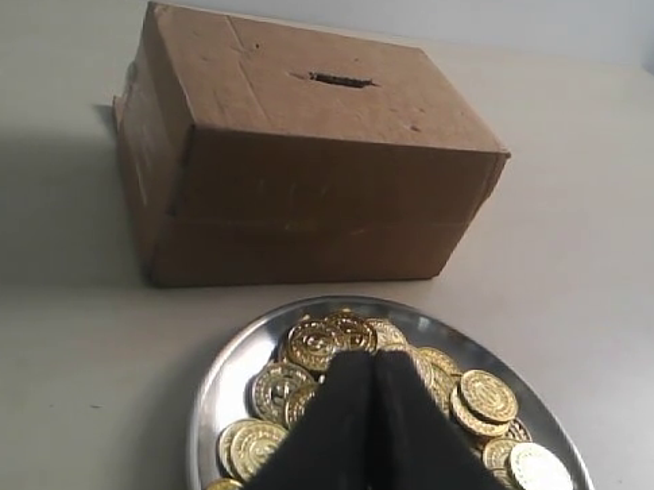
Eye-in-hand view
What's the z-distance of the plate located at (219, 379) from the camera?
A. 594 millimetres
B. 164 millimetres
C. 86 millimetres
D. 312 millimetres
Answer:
D
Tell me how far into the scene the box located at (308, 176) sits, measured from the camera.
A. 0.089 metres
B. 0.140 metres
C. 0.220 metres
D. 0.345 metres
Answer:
D
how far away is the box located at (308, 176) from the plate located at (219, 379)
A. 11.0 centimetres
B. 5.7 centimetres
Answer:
A
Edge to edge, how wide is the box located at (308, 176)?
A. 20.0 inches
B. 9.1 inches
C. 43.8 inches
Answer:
B
